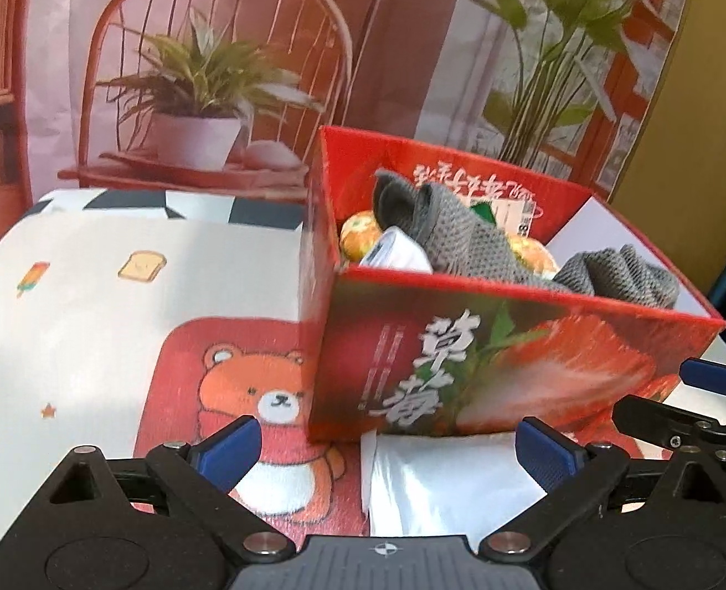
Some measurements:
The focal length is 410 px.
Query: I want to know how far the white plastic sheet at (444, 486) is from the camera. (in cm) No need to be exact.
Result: 22
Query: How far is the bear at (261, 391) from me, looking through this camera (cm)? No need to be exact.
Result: 26
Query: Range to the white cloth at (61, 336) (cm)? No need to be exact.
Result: 26
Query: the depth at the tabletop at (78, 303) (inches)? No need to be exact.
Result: 11
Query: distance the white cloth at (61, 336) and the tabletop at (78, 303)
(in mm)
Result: 40
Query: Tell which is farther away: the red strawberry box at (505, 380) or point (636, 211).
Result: point (636, 211)
